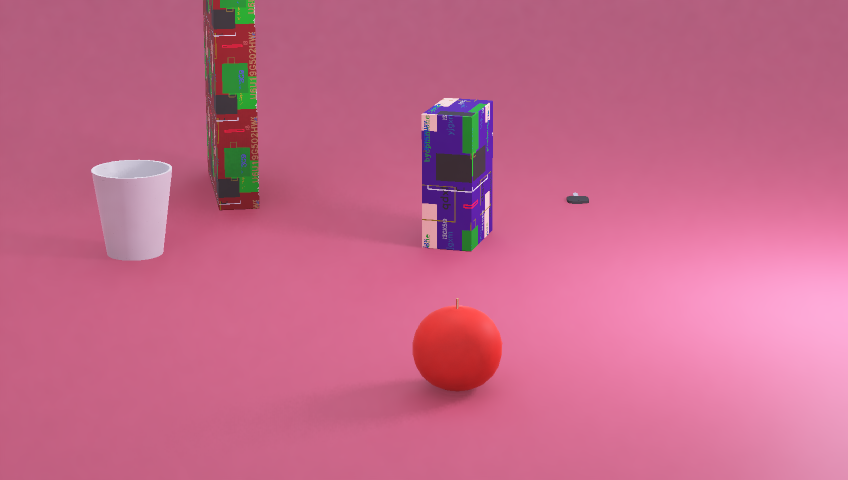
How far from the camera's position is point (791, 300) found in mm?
2231

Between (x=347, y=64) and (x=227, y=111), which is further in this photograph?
(x=347, y=64)

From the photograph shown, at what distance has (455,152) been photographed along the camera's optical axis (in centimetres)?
239.0

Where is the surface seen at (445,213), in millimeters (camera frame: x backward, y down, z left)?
(-2413, -30, -25)

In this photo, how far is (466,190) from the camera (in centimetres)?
239.8

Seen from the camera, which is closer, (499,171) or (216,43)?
(216,43)

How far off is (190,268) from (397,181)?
1.516 ft

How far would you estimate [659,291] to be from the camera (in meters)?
2.26

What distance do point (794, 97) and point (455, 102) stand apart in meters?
0.97

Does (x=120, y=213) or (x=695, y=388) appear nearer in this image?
(x=695, y=388)

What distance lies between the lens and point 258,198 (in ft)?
8.54

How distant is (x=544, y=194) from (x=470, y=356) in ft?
2.56

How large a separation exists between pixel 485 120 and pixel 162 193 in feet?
1.25

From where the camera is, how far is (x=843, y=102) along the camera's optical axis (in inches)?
126.73

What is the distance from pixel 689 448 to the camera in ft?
5.96

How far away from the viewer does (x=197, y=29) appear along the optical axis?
152.08 inches

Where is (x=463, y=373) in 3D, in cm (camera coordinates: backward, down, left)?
(-192.3, 12.2, -3.6)
